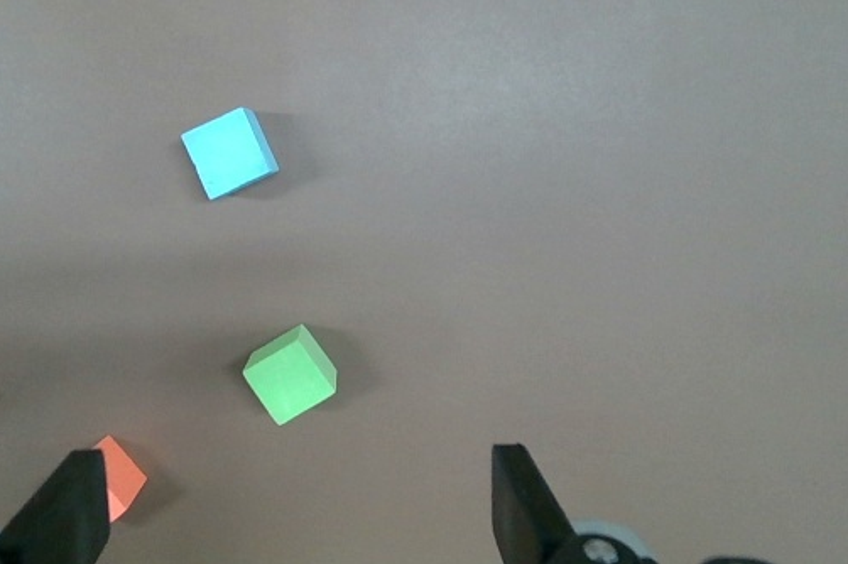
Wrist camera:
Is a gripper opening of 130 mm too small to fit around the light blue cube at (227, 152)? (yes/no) no
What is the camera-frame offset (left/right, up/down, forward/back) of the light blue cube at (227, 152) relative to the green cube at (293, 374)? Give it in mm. left: 55 mm, up: 193 mm, back: 18 mm
